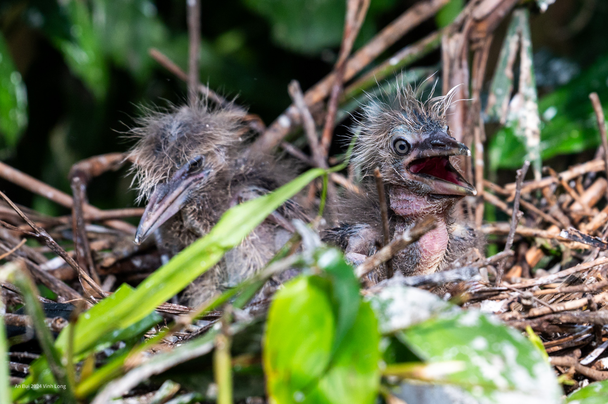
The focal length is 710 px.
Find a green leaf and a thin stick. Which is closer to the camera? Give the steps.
Green leaf: at (485, 357), depth ≈ 32.4 cm
Thin stick: at (513, 217), depth ≈ 48.2 cm
Comparison: 32.4 < 48.2
Closer: green leaf
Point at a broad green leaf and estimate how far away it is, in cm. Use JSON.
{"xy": [179, 269], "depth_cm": 35.5}
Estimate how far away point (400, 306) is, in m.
0.34
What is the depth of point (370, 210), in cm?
54.4
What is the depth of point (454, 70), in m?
0.65
